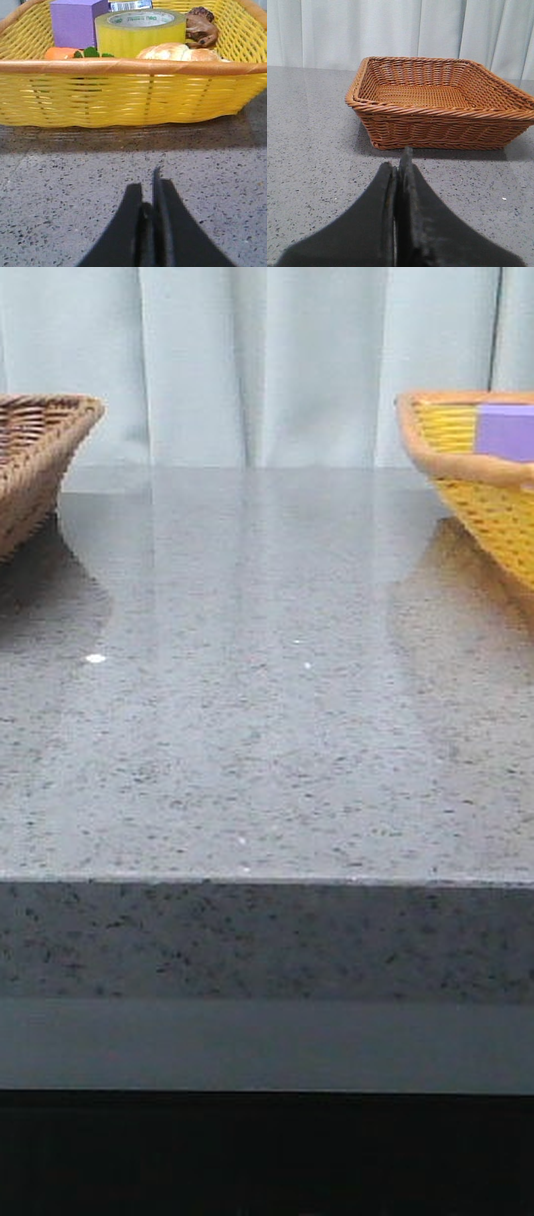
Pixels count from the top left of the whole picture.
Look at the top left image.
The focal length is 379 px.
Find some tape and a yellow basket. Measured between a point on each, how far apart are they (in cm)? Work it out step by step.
Tape: at (140, 32), depth: about 41.4 cm
Yellow basket: at (108, 82), depth: about 26.4 cm
Difference across the image: about 6.7 cm
Depth difference = 41.4 - 26.4 = 15.0 cm
Straight-line distance = sqrt(difference across the image^2 + depth difference^2) = sqrt(6.7^2 + 15.0^2) = 16.4 cm
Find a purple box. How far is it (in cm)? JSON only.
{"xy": [78, 18], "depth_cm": 49.4}
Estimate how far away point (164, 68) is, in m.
0.25
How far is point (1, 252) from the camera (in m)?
0.21
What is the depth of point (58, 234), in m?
0.22
